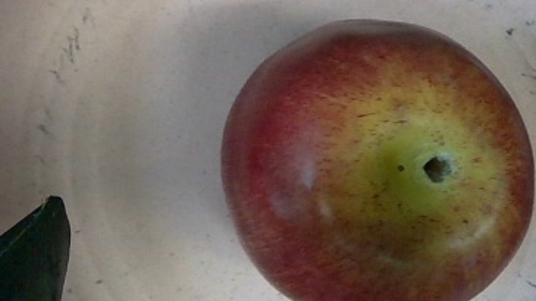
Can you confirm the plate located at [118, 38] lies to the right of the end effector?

No.

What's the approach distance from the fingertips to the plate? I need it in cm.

~10.5 centimeters.

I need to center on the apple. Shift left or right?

Right.

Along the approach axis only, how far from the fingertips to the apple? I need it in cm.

~2.5 centimeters.

